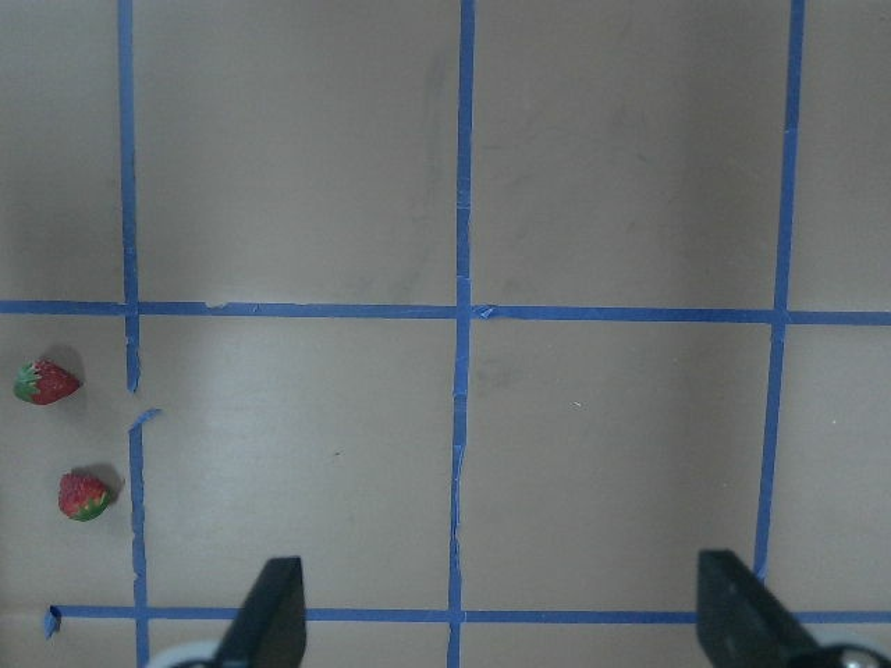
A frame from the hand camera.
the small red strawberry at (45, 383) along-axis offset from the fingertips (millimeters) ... 292
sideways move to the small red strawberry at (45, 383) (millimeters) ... 299 to the left
